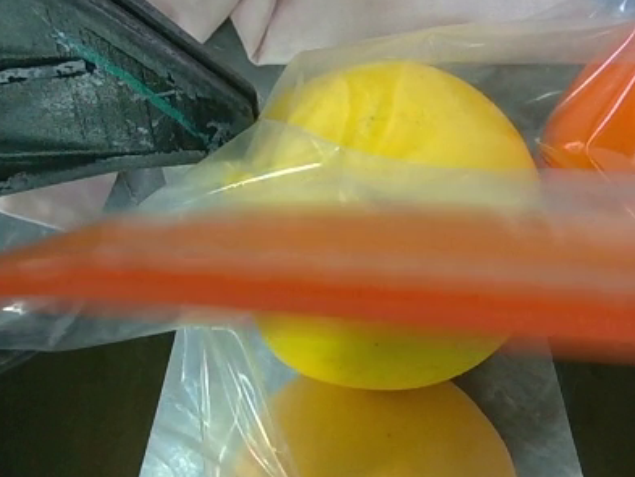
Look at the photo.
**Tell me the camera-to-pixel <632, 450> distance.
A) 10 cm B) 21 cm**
A) 10 cm

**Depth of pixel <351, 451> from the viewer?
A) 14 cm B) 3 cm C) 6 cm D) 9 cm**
A) 14 cm

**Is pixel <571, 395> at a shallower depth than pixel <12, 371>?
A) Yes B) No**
B) No

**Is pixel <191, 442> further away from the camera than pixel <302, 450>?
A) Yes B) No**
A) Yes

